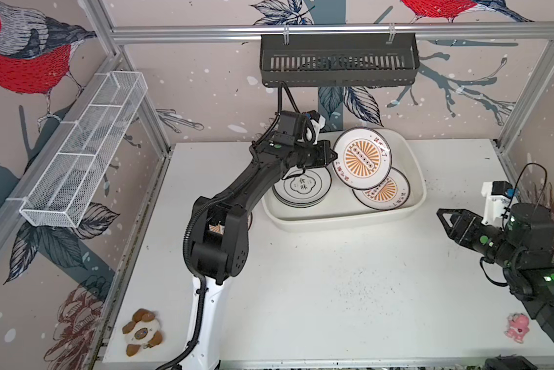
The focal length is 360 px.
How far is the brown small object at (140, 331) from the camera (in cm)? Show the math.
Actual size ≈ 8.8 cm
Edges: (134, 314), (146, 348)
Size in pixels = sqrt((146 - 134)^2 + (348 - 314)^2) = 36 px
Distance = focal length * actual size / size in pixels = 360 * 8.8 / 36 = 88.0 cm
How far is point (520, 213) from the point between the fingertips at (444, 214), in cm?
20.4
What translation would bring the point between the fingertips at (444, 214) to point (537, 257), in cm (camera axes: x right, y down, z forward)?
7.7, 4.7, -20.2
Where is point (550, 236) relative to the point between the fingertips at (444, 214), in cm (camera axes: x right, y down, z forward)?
8.9, 1.2, -21.6
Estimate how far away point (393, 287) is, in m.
0.913
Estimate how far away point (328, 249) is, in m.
0.980
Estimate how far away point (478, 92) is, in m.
1.124
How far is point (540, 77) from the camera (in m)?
1.045
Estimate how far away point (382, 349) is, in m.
0.820
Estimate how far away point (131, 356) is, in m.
0.793
